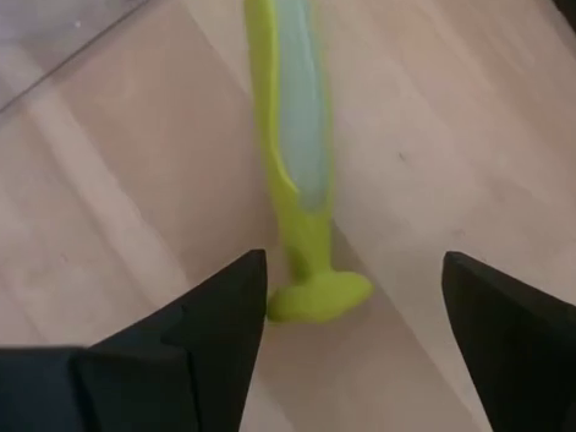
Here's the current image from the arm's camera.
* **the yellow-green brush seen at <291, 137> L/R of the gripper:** Left
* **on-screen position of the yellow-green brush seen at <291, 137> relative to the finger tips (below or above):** Above
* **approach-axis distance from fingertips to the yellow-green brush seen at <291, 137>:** 1.4 centimetres
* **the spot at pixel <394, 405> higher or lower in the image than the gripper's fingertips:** Lower
